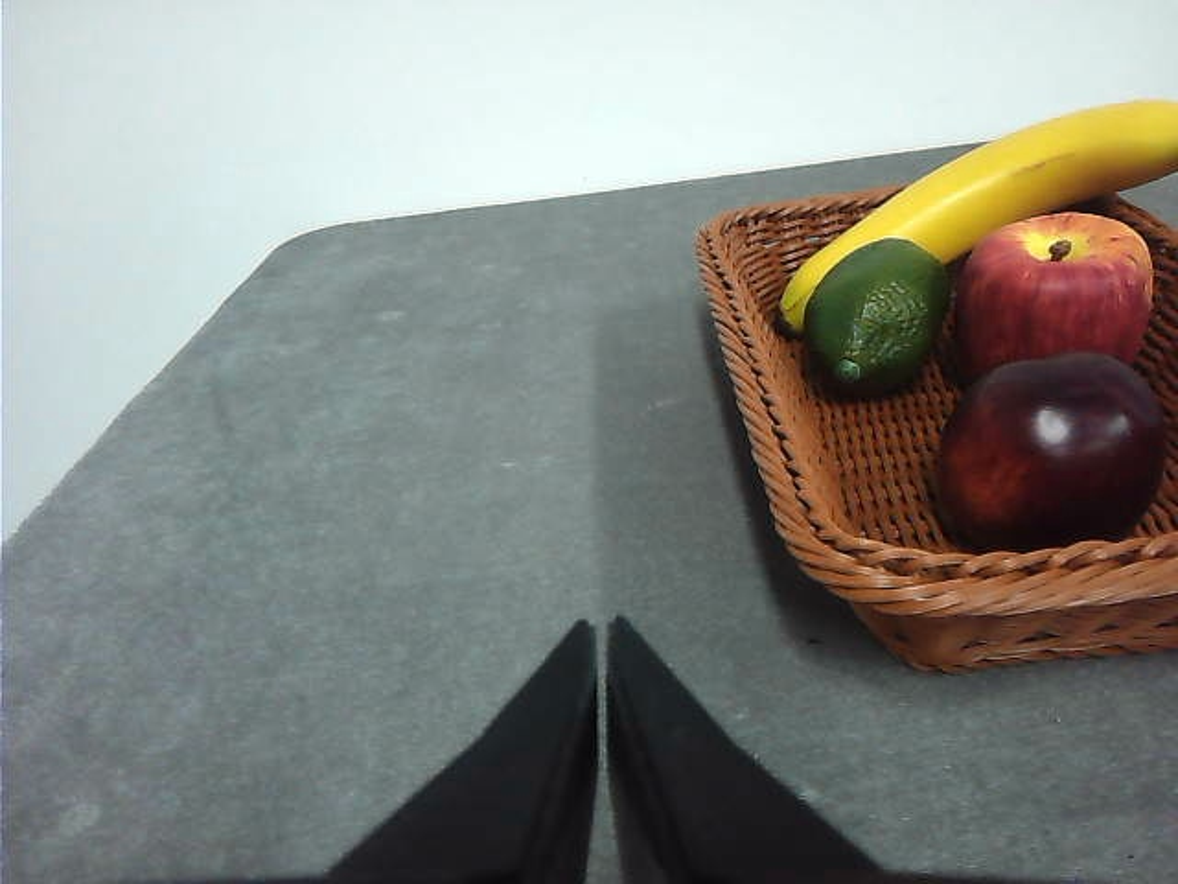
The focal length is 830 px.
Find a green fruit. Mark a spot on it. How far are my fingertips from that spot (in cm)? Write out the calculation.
Where the fingertips would meet: at (609, 644), depth: about 12.3 cm
Green fruit: at (877, 312), depth: about 33.7 cm
Forward = object depth - fingertip depth = 33.7 - 12.3 = 21.4 cm
Right of the fingertips: about 10.9 cm
Down from the fingertips: about -8.2 cm
Distance = sqrt(forward^2 + right^2 + down^2) = sqrt(21.4^2 + 10.9^2 + (-8.2)^2) = 25.4 cm
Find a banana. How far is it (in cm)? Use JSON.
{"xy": [1107, 148], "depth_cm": 35.9}
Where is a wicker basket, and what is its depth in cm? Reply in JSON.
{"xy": [843, 468], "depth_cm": 32.7}
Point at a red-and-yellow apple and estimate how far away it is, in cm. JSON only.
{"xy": [1057, 284], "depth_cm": 30.2}
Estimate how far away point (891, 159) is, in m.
0.685
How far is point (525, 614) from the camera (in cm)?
29.7
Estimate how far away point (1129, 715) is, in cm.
23.4
